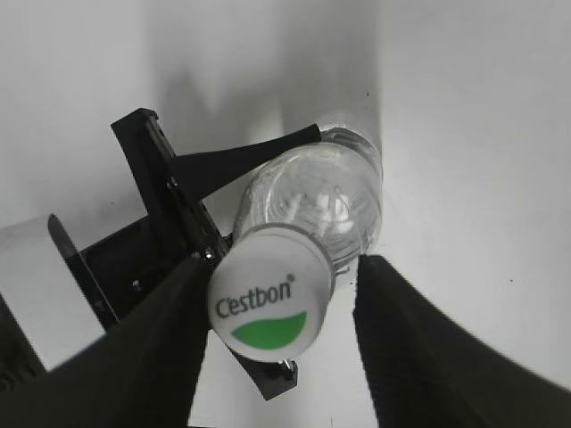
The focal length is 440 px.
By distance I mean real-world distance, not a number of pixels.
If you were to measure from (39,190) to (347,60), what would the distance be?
9.69 inches

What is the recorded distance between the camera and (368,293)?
0.348ft

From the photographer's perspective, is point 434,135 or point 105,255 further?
point 434,135

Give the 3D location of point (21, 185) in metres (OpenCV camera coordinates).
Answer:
(-0.201, -0.010, 0.335)

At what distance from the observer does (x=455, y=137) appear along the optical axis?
0.26 m

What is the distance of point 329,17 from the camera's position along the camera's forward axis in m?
0.25

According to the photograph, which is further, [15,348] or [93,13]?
[93,13]

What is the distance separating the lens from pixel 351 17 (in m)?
0.25

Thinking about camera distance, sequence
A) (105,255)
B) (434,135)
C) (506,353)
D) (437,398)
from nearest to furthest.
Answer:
(437,398) → (105,255) → (434,135) → (506,353)

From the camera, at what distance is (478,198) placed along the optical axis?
26.3 centimetres

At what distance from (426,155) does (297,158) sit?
0.12 meters

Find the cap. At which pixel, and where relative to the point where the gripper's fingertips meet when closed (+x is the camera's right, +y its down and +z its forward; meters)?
(268,306), offset (-0.004, 0.004, -0.004)

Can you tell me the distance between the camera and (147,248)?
20.1 centimetres

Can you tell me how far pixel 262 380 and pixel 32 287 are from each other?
0.421 ft

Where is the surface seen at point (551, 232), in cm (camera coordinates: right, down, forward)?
(15.5, 2.0, 25.9)

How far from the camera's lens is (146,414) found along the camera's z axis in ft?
0.23

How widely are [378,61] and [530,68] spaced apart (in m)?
0.08

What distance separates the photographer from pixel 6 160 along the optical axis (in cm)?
33.1
